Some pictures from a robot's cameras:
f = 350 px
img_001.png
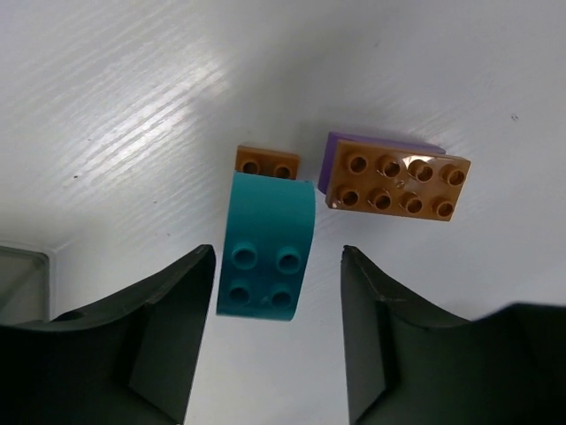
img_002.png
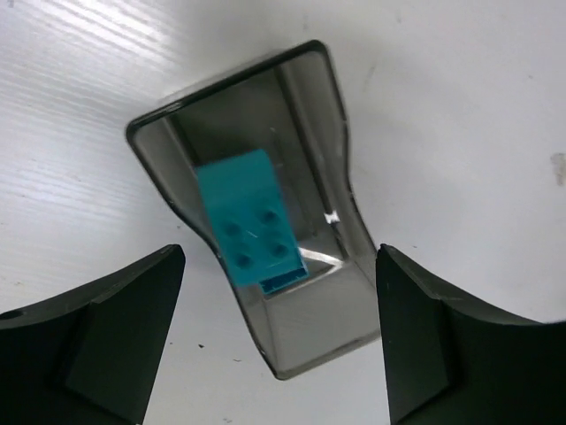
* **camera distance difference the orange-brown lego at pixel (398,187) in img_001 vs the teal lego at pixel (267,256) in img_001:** 3.4 cm.
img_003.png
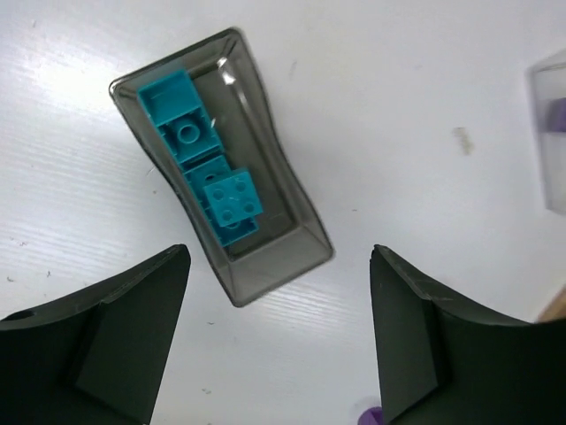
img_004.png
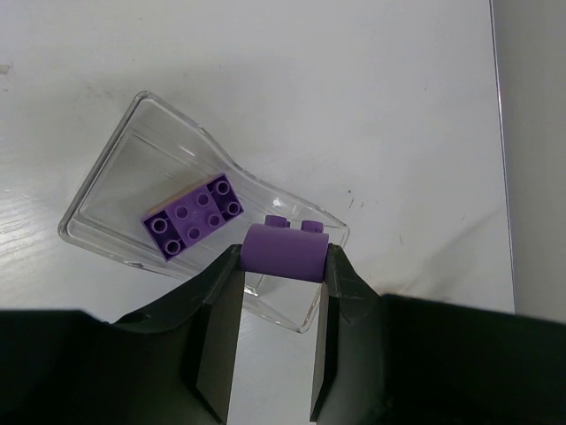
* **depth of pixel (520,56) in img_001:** 17.1 cm.
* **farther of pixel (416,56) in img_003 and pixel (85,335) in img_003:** Pixel (416,56) in img_003.
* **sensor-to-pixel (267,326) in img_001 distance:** 22.4 cm.
